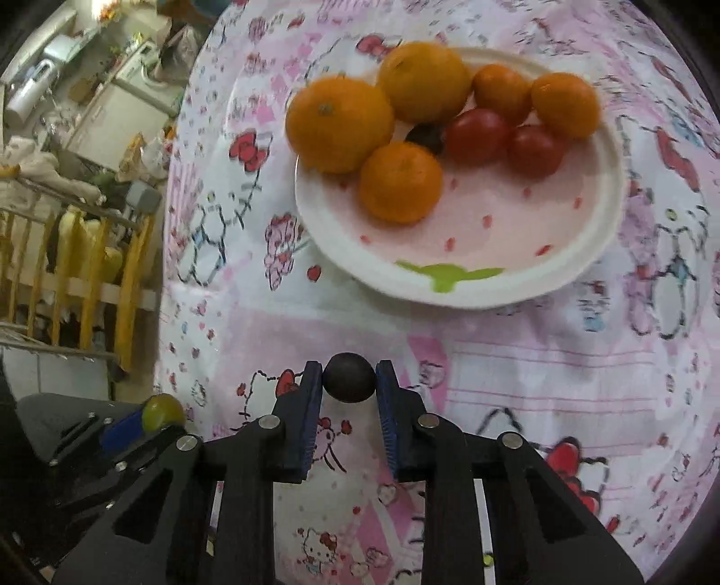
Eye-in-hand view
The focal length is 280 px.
Seen from the camera, of pixel 141,129 and the dark fruit at 425,136 the further one is pixel 141,129.
distance from the dark fruit at 425,136 to pixel 141,129 is roughly 102 inches
From the viewpoint of this photo, the oranges at 401,182 is 5 inches away.
Of pixel 138,212 and pixel 408,281, the more remote from the camera is pixel 138,212.
The estimated depth of pixel 435,450 from the camera is 3 inches.
